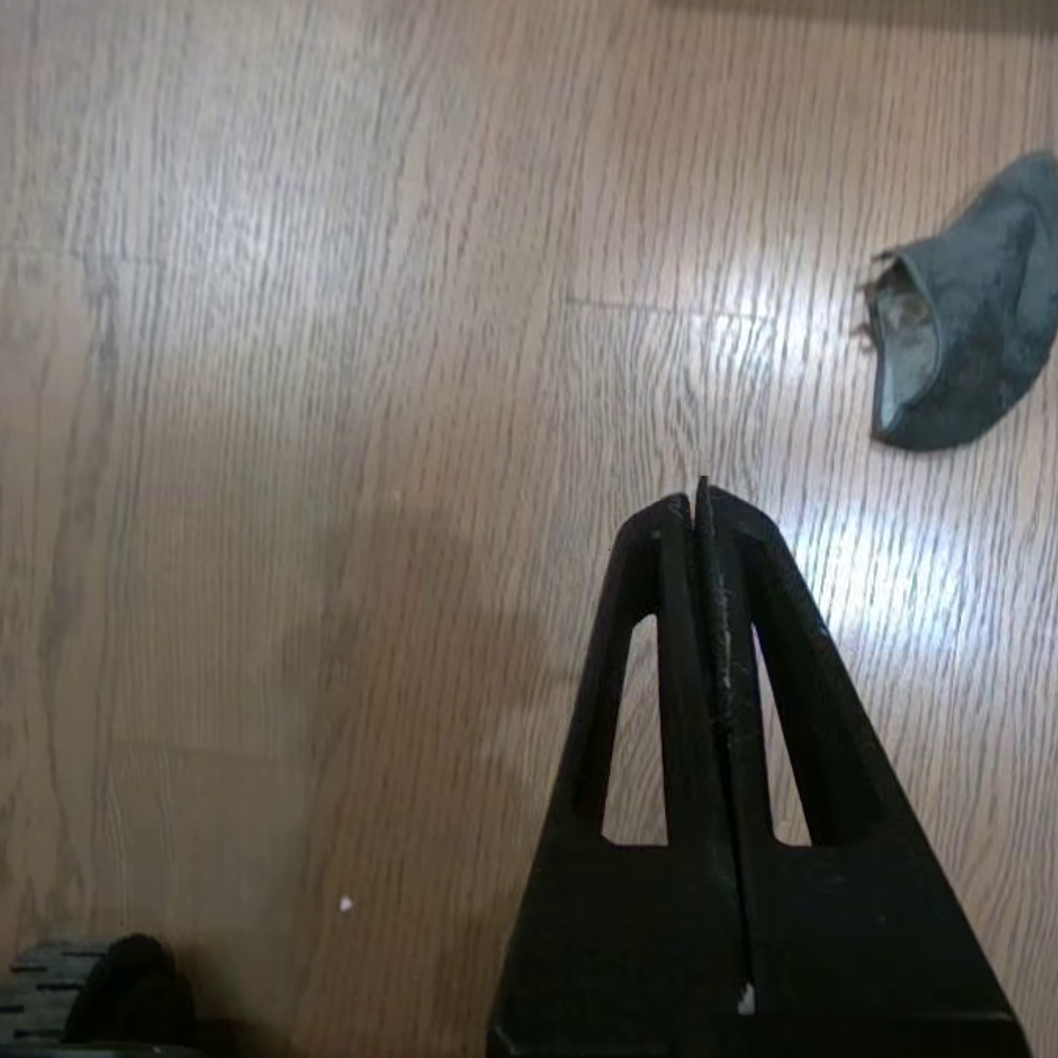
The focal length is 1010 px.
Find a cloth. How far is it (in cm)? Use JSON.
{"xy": [975, 320], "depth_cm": 54.4}
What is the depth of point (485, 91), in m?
0.624
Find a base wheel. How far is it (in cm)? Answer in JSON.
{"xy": [80, 988], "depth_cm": 51.7}
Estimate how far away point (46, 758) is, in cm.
63.0
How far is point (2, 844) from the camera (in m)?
0.630
